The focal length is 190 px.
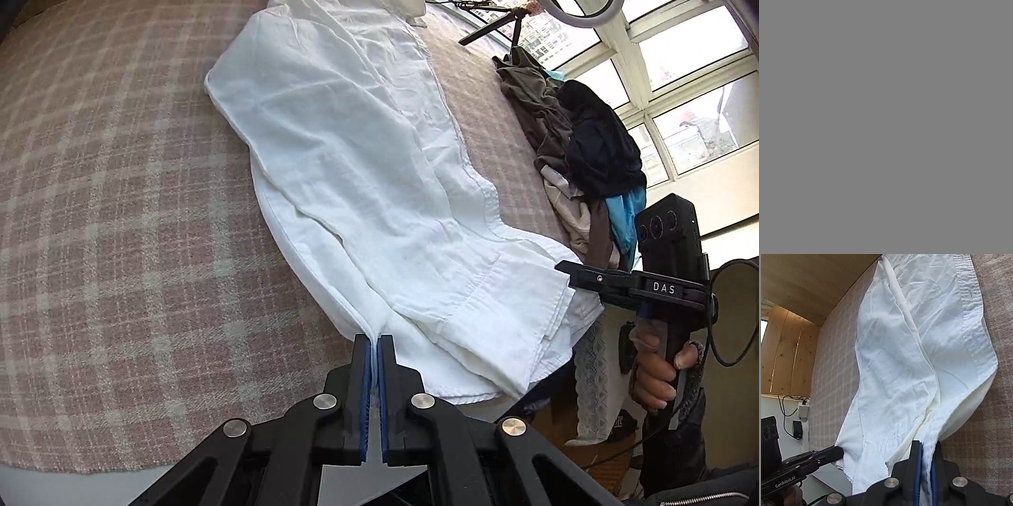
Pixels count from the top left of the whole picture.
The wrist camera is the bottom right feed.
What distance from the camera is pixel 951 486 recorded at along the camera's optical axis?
6.4cm

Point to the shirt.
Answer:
(919,340)

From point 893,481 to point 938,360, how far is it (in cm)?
10.7

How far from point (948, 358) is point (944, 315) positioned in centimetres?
4.3

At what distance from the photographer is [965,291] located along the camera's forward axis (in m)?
0.146

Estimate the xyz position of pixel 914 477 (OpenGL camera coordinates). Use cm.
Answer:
(1.1, -4.5, -7.7)

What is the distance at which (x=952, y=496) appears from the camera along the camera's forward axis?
0.061m

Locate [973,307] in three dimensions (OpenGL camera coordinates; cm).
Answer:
(7.0, 6.3, -13.8)

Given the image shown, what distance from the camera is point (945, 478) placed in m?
0.072

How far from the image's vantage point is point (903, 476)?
80mm

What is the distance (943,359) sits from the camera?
146mm

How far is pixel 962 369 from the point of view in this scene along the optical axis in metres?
0.133

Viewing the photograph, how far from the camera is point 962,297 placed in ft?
0.480

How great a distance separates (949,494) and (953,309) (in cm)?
14.5
